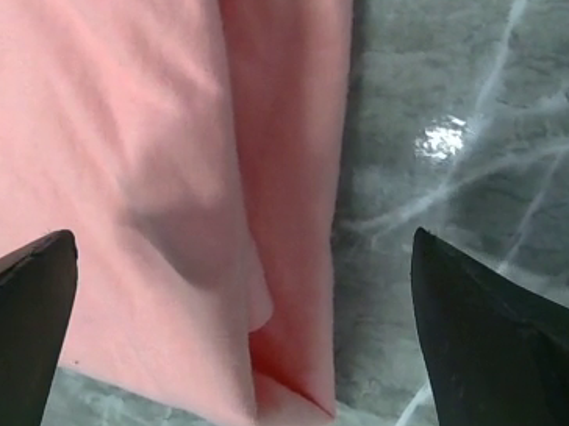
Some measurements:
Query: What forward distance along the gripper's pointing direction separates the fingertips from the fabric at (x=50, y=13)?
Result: 41 mm
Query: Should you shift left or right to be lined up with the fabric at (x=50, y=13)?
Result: left
